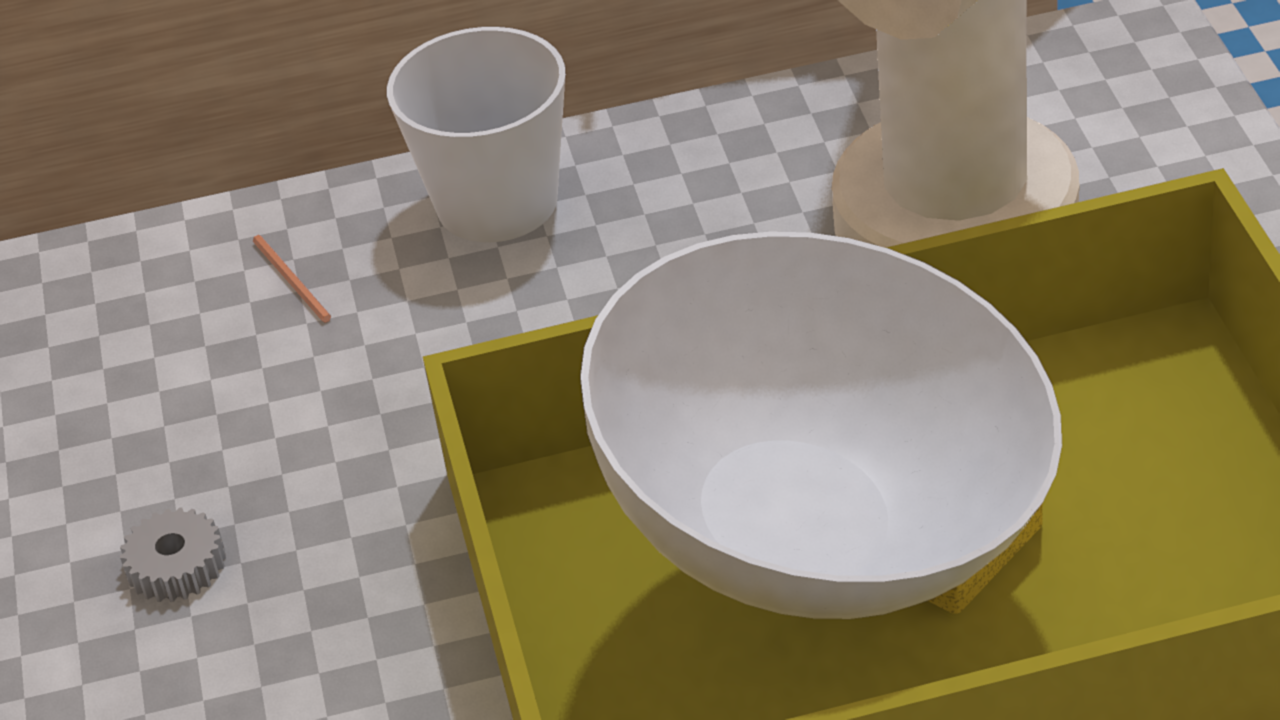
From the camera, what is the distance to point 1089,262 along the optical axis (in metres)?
1.288

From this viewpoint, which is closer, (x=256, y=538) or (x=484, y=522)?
(x=484, y=522)

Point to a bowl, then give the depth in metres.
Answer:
(817, 422), 1.208 metres

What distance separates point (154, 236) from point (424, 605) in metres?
0.314

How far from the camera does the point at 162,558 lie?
124.8 cm

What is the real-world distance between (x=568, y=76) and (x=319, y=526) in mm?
560

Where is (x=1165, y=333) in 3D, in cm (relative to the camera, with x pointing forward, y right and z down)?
(130.6, 24.8, -1.3)

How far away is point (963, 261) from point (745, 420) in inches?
5.56

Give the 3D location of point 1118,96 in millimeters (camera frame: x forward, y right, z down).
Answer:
(1445, 250, -138)

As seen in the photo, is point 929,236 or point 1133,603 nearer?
point 1133,603

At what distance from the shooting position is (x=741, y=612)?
120.4 cm

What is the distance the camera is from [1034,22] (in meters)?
1.500

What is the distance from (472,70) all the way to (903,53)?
0.253 meters

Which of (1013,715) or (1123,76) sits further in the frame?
(1123,76)

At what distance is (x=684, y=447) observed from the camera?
1186 mm

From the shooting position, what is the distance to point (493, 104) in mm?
1431

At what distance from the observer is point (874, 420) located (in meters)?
1.205

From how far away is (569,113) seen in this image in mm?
1779
